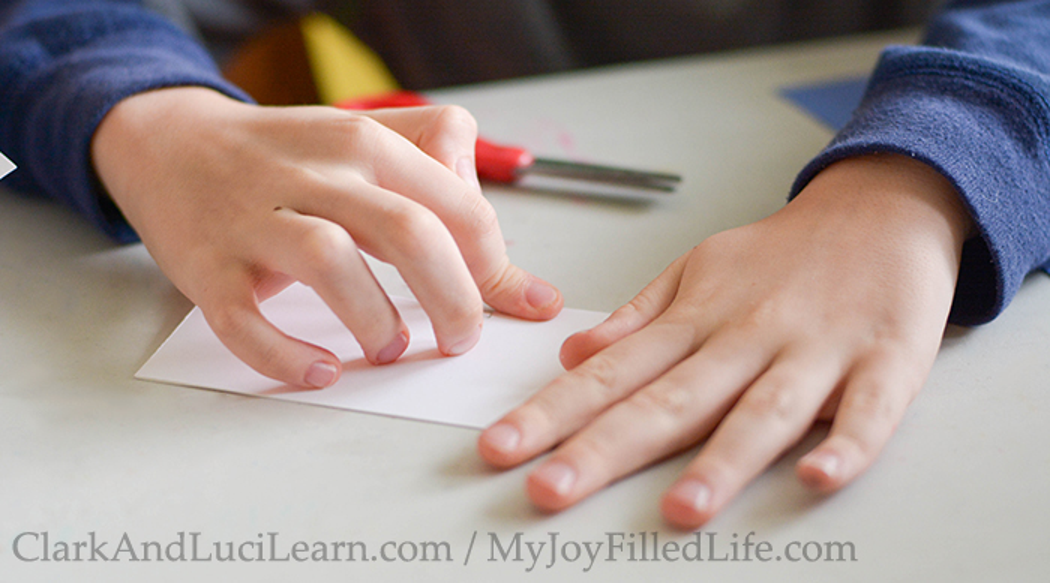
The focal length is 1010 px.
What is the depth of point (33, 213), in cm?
30.1
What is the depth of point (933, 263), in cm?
23.4
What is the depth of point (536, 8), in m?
0.48
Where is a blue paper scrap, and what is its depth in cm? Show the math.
Pixel: (828, 99)
Edges: (785, 98), (863, 96)
Size in pixels = √((863 − 785)² + (98 − 96)²) = 78 px
True size ≈ 2.9 cm
Depth = focal length × true size ÷ size in pixels = 1010 × 2.9 ÷ 78 = 37.6 cm
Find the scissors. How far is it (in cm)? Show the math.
Pixel: (525, 162)
Edges: (339, 102), (669, 192)
Size in pixels = √((669 − 339)² + (192 − 102)²) = 342 px
True size ≈ 10.6 cm
Depth = focal length × true size ÷ size in pixels = 1010 × 10.6 ÷ 342 = 31.3 cm
